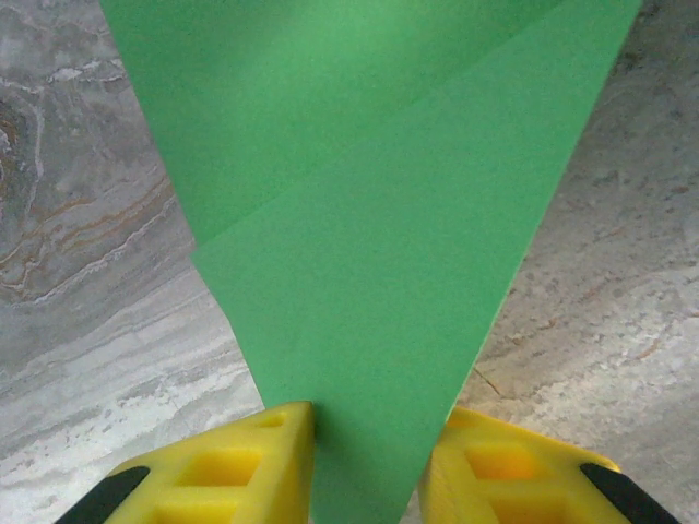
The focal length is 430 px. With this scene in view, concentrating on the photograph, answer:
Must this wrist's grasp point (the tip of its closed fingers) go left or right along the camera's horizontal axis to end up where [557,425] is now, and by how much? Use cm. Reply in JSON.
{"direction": "right", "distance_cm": 4.4}

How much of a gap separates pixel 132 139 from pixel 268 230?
0.164ft

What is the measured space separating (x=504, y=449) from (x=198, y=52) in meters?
0.11

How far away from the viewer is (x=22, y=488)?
0.12 metres

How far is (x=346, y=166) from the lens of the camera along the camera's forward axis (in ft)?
0.32

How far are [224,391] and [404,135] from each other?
7.7 cm

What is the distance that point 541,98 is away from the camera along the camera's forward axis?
7.8 centimetres

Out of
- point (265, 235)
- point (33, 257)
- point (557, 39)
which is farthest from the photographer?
point (33, 257)

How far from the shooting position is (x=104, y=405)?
117mm

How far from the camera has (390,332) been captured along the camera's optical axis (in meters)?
0.09

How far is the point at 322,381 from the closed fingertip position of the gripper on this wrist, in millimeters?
12

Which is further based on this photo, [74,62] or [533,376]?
[74,62]

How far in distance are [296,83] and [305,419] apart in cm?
7.5

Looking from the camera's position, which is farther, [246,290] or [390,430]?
[246,290]

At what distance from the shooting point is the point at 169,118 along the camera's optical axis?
112 millimetres

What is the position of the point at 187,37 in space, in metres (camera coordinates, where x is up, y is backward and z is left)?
(0.057, -0.107, 0.042)

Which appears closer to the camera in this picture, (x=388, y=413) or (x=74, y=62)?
(x=388, y=413)

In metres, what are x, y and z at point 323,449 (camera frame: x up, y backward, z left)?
(-0.040, -0.092, 0.007)

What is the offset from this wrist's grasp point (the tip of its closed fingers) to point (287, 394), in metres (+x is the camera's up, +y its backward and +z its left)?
(0.004, -0.006, 0.017)

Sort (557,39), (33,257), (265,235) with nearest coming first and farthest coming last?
(557,39)
(265,235)
(33,257)

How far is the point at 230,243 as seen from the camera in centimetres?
10.6

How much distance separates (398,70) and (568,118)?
3.8 centimetres

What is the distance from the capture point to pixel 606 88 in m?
0.09

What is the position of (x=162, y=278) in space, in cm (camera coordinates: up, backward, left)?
(-0.4, -11.4, 5.2)

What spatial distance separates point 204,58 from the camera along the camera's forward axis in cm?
10.7

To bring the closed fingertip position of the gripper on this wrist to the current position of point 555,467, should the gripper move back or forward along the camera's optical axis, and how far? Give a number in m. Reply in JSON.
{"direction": "back", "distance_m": 0.031}
